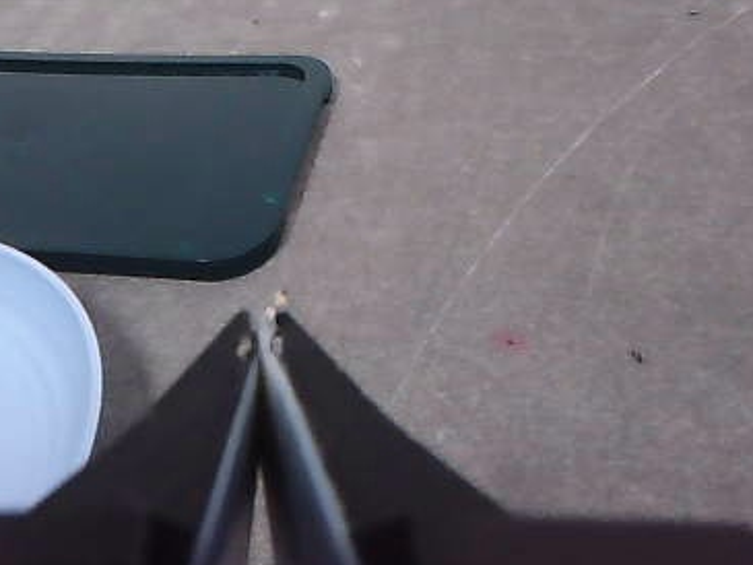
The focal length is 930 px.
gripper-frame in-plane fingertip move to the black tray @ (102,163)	left by 7 centimeters / down by 7 centimeters
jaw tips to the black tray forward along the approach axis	26 centimeters
